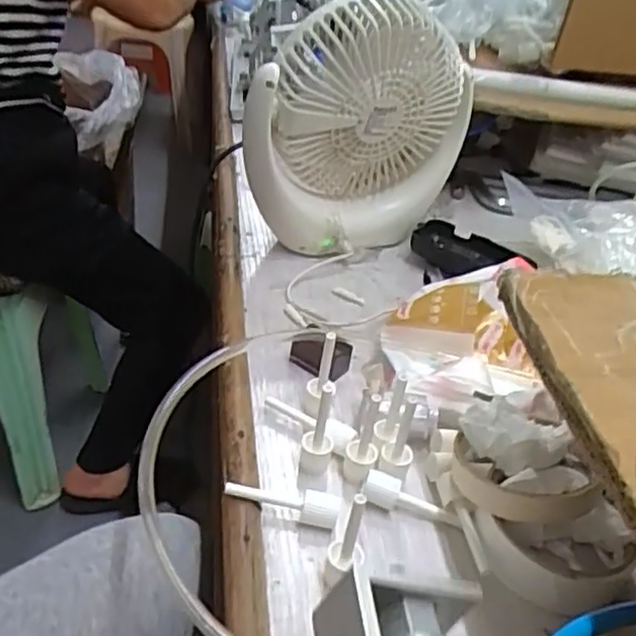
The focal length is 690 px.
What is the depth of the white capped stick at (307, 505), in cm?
38.9
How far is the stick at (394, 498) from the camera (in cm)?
39.9
